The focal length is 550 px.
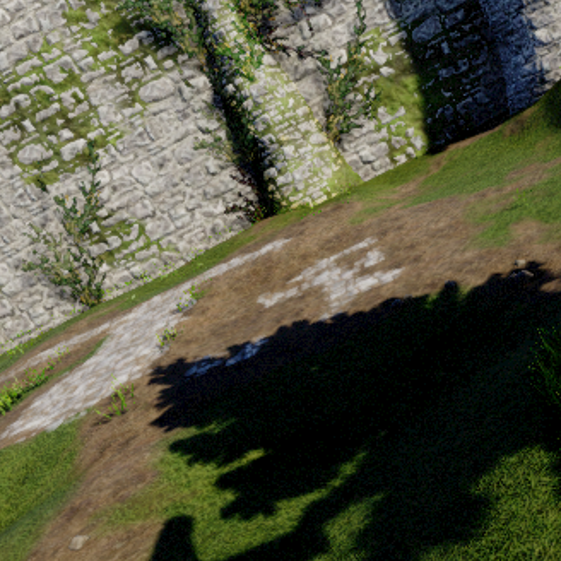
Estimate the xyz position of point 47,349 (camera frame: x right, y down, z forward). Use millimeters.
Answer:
(-6928, 1965, 18986)

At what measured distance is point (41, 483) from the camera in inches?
410

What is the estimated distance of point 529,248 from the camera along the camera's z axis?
913cm

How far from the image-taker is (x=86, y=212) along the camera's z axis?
22.2 meters

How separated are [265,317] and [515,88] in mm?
11912

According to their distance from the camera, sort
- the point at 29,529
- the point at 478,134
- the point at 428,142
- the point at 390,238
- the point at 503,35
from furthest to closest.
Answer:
the point at 428,142 > the point at 478,134 > the point at 503,35 > the point at 390,238 > the point at 29,529

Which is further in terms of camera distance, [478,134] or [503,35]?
[478,134]

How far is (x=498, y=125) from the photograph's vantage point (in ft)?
58.6

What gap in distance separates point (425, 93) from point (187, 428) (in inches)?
610

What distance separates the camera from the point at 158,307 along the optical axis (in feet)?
57.7

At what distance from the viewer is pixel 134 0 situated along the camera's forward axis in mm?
19709

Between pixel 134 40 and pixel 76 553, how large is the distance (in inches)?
698

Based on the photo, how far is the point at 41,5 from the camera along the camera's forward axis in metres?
20.1

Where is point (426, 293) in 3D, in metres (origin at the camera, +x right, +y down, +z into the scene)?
(2.63, 0.22, 9.51)

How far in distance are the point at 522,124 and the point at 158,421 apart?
45.4ft

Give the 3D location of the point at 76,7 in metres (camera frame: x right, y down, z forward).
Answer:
(-7.05, -9.71, 19.99)

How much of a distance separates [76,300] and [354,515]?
19.6 m

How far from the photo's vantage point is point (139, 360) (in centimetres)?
1338

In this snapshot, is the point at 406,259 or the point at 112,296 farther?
the point at 112,296

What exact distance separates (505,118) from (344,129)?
604cm

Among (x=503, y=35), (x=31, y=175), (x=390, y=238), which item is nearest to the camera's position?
(x=390, y=238)

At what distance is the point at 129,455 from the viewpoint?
9.23m

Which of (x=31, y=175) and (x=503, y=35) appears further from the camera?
(x=31, y=175)
